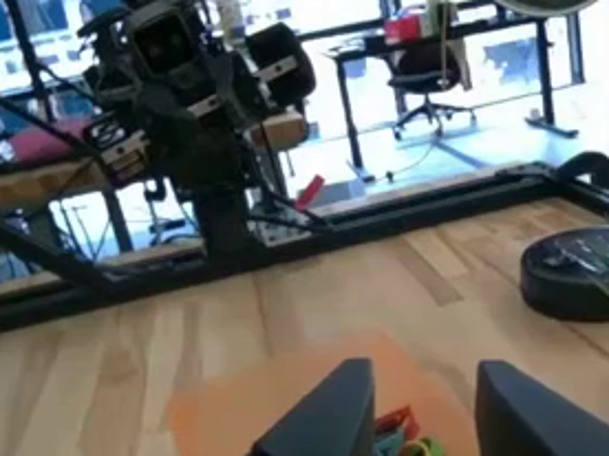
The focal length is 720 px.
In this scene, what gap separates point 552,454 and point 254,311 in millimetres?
592

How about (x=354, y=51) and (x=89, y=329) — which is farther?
(x=354, y=51)

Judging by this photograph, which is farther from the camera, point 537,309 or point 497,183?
point 497,183

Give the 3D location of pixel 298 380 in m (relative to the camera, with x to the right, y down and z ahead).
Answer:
(-0.003, 0.100, 0.470)

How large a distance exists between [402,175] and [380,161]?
0.455m

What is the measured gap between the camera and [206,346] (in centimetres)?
60.5

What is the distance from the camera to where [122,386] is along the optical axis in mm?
570

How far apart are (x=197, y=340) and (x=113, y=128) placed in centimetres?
18.9

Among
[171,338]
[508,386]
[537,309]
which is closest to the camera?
[508,386]

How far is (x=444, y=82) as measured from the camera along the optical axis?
452.2 centimetres

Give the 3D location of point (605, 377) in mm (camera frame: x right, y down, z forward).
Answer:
(188, 93, 428)

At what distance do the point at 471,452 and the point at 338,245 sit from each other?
443mm

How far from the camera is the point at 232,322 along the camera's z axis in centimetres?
64.6

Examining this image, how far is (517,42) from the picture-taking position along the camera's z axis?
4757mm

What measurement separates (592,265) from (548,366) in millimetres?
106

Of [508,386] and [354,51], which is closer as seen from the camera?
[508,386]

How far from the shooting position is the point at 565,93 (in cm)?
483.9

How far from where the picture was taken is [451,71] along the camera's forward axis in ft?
14.829

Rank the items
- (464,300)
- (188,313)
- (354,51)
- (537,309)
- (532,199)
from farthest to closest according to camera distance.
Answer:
1. (354,51)
2. (532,199)
3. (188,313)
4. (464,300)
5. (537,309)

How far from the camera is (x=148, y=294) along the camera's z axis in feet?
2.505

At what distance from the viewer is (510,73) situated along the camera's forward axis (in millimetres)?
4801

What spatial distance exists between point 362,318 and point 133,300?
0.908ft

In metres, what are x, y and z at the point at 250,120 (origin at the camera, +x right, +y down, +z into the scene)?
(-0.041, -0.086, 0.590)
